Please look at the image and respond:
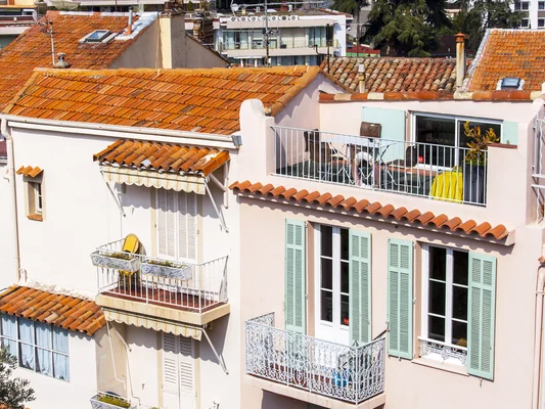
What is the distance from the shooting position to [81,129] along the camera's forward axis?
21893 millimetres

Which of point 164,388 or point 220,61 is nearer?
point 164,388

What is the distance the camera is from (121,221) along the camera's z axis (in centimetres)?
2192

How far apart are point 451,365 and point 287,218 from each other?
371cm

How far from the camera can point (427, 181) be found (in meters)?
18.2

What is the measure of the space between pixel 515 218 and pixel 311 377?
4152 millimetres

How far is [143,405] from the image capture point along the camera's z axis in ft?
72.4

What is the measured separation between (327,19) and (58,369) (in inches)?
2292

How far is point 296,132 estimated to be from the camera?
20060 millimetres

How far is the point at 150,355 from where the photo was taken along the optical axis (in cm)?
2196

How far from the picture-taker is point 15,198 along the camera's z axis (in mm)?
23501

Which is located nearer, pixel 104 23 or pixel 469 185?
pixel 469 185

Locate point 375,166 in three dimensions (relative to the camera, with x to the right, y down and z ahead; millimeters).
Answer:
(1621, -602, 18455)

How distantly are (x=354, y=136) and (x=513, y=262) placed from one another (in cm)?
350

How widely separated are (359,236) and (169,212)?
447cm

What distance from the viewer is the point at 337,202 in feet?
59.3

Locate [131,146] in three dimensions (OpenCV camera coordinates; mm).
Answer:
(-2512, -1029, 20977)

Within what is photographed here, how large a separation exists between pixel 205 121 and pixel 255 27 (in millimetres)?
59069

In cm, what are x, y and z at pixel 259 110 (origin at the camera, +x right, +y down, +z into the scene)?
(-22, -154, 1942)

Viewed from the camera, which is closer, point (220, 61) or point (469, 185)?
point (469, 185)

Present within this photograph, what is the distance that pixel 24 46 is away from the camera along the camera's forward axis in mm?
35695

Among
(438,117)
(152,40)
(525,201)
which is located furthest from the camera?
(152,40)

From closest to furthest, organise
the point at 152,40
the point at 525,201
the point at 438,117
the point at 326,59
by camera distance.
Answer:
1. the point at 525,201
2. the point at 438,117
3. the point at 152,40
4. the point at 326,59
